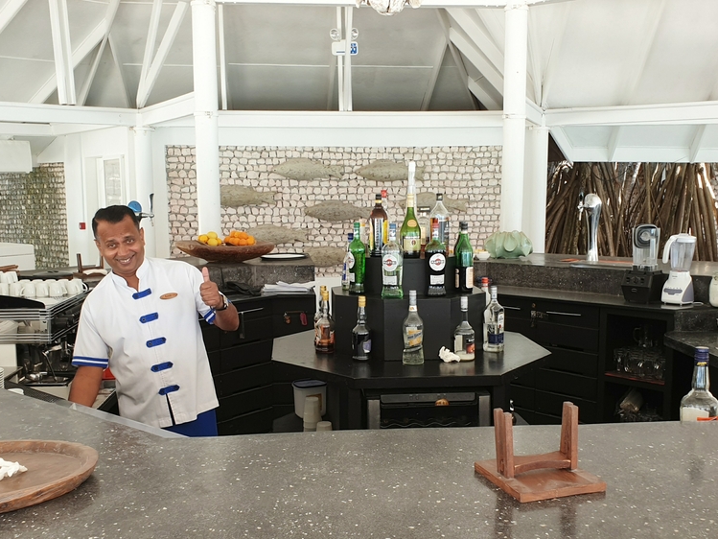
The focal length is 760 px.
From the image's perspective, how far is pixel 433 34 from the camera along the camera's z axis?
10.5 m

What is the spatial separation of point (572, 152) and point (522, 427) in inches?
391

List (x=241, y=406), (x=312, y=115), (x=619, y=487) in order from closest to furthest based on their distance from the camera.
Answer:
(x=619, y=487), (x=241, y=406), (x=312, y=115)

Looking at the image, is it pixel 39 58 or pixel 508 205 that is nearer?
pixel 508 205

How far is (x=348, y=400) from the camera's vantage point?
3.49 m

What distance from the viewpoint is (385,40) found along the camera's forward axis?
10.6 metres

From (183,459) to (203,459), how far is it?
1.9 inches

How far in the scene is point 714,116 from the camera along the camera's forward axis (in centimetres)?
880

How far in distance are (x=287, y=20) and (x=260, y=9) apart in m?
0.40

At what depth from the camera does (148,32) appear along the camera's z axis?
33.9 feet

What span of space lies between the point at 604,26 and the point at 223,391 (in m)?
6.23

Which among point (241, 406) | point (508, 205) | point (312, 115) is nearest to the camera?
point (241, 406)

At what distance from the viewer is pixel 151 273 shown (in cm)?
325

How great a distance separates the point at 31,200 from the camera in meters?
13.4

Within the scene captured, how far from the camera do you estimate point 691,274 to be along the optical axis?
506cm

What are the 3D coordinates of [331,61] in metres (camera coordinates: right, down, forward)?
(-0.40, -2.96, 10.79)

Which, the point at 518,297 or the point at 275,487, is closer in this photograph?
the point at 275,487

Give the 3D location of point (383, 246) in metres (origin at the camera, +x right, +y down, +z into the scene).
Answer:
(0.12, -0.12, 3.70)

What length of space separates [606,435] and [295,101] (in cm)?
1017

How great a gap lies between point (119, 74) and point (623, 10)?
694 cm

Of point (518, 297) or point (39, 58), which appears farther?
point (39, 58)

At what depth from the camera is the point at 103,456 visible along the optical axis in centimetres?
189

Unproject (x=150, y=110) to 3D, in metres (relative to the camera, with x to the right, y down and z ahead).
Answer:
(-2.80, -2.14, 10.22)
